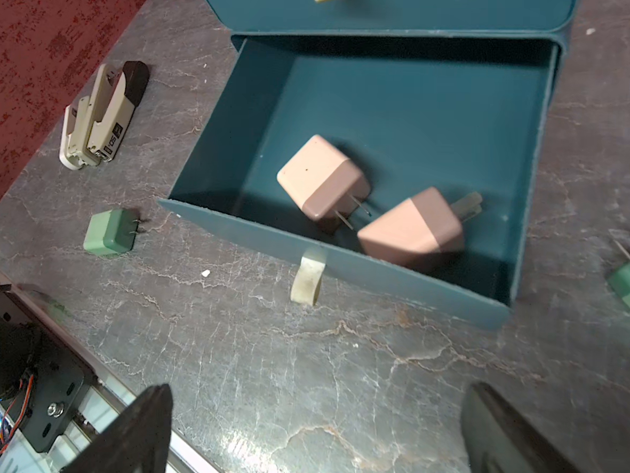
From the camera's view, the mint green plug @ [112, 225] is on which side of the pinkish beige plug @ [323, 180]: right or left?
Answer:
Left.
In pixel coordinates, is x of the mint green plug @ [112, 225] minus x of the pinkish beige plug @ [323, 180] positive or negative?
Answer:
Negative.
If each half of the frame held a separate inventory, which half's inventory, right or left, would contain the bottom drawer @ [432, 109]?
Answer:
Right.
